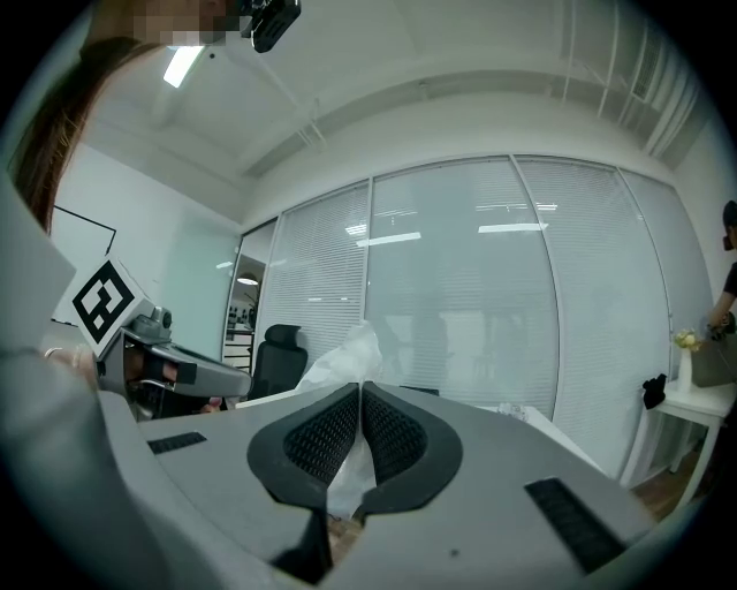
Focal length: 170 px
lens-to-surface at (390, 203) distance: 1.15 metres
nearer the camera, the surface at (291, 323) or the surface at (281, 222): the surface at (291, 323)
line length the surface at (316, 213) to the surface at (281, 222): 0.49 metres
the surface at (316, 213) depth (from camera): 1.47 metres
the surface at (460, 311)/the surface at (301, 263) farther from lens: the surface at (301, 263)
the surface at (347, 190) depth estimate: 1.37 metres
